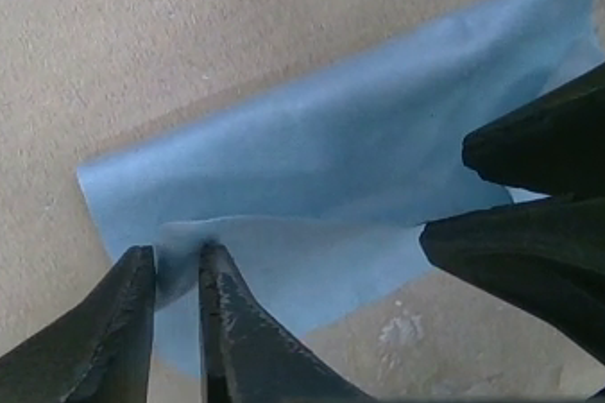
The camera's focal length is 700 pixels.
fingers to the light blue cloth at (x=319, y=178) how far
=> 42 millimetres
